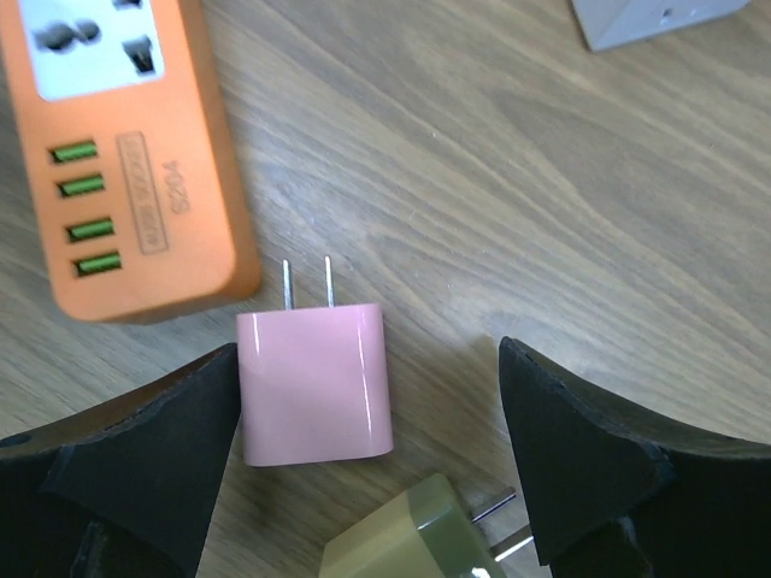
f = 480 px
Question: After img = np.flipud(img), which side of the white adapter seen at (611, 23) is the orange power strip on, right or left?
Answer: left

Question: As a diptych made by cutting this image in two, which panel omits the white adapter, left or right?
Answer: left

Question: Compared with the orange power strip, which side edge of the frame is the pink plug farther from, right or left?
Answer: left

